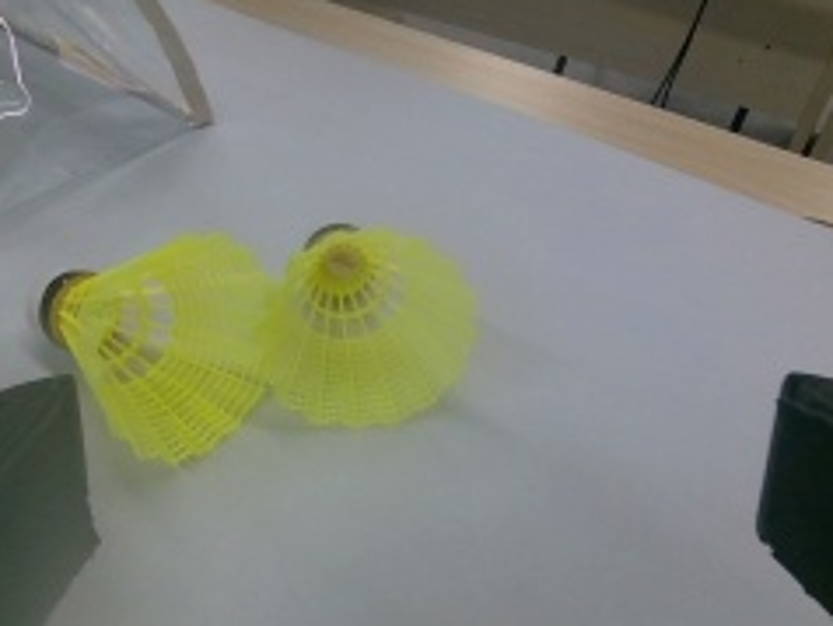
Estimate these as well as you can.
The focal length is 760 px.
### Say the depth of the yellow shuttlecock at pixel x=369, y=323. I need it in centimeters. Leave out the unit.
23

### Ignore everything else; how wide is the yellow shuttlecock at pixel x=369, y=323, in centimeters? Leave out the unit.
6

